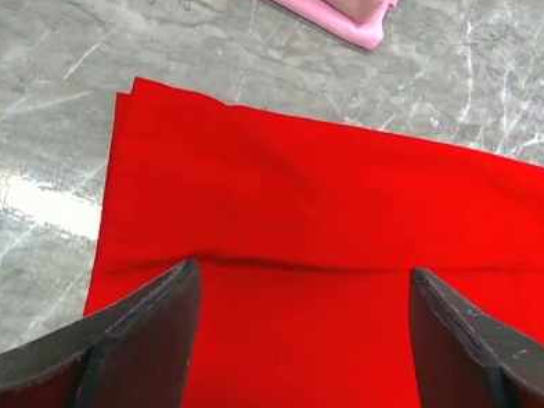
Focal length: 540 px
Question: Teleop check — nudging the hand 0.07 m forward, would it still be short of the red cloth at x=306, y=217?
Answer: Yes.

